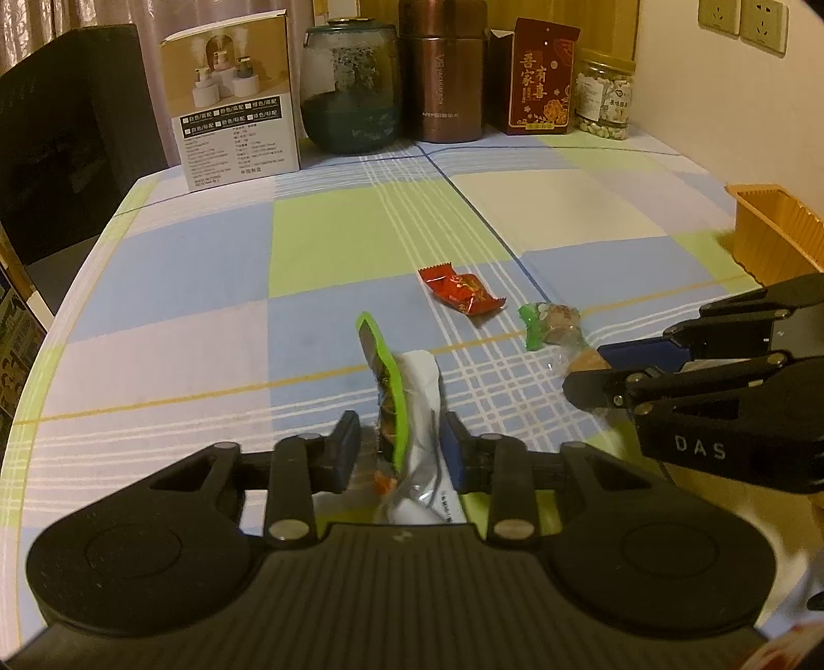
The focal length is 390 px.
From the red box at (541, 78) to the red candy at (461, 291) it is 39 centimeters.
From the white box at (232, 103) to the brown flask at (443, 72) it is 24 centimeters.
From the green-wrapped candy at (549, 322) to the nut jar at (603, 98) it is 47 centimeters.
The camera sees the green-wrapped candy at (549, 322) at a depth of 21 centimeters.
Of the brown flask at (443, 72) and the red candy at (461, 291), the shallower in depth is the red candy.
